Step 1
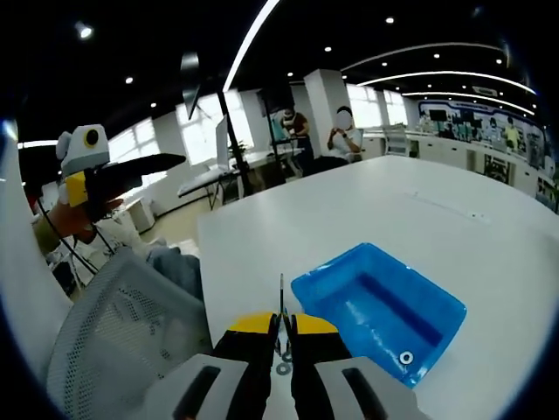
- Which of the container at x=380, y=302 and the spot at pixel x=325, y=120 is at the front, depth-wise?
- The container at x=380, y=302
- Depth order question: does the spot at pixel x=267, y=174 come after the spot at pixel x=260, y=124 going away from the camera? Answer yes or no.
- No
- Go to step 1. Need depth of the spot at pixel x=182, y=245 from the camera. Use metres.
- 2.16 m
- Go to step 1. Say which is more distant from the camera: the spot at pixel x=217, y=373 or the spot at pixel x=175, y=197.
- The spot at pixel x=175, y=197
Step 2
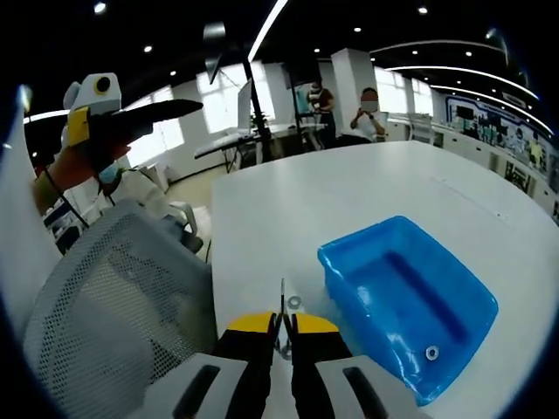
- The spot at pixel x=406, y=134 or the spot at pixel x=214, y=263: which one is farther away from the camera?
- The spot at pixel x=406, y=134
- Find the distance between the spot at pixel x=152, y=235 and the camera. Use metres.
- 0.19 m
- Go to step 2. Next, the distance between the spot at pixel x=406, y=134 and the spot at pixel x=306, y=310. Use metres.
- 3.17 m
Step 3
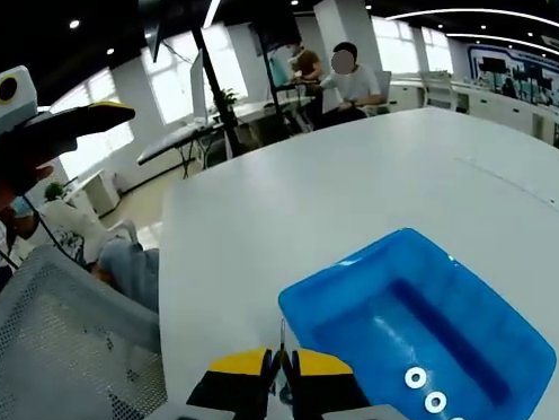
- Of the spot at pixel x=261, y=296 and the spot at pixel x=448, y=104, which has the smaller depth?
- The spot at pixel x=261, y=296
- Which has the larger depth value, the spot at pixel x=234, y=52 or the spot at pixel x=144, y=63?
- The spot at pixel x=234, y=52
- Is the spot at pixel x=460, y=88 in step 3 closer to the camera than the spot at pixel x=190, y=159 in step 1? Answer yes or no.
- Yes
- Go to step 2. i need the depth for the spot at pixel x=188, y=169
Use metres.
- 3.72 m
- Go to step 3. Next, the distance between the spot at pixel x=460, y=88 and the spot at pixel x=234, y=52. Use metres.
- 3.49 m
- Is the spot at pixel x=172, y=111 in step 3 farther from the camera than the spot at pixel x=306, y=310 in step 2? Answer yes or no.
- Yes
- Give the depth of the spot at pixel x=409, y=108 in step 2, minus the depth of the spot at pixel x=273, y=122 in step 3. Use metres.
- 1.30 m
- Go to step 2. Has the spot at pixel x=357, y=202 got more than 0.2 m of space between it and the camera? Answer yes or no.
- Yes
